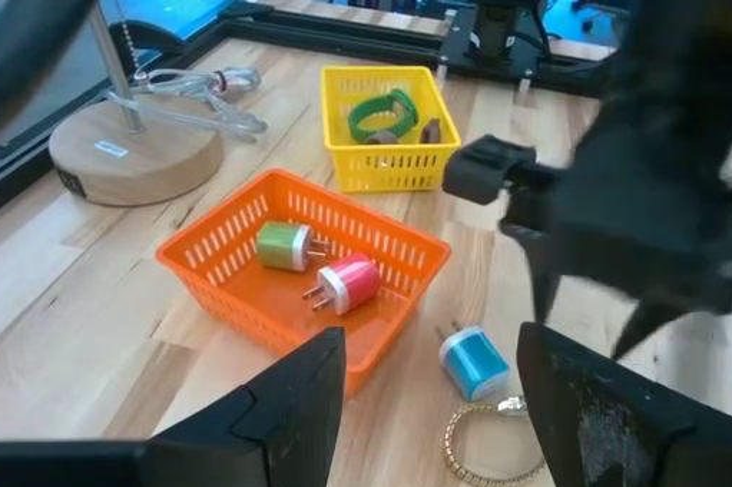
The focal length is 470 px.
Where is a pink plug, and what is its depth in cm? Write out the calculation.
Position in the image: (340, 281)
Endpoints: (333, 263), (354, 307)
Apparent size = √((354 − 333)² + (307 − 263)²) = 49 px
Real size ≈ 3.3 cm
Depth = focal length × real size ÷ apparent size = 470 × 3.3 ÷ 49 = 31.7 cm
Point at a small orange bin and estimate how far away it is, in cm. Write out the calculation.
Position in the image: (228, 272)
Endpoints: (252, 335), (339, 195)
Apparent size = √((339 − 252)² + (335 − 195)²) = 165 px
Real size ≈ 11.4 cm
Depth = focal length × real size ÷ apparent size = 470 × 11.4 ÷ 165 = 32.5 cm
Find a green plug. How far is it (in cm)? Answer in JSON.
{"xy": [282, 245], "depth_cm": 33.3}
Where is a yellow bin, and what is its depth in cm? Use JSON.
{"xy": [350, 158], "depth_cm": 38.9}
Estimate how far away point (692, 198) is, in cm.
15.9
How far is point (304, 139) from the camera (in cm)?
48.2
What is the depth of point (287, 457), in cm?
6.3
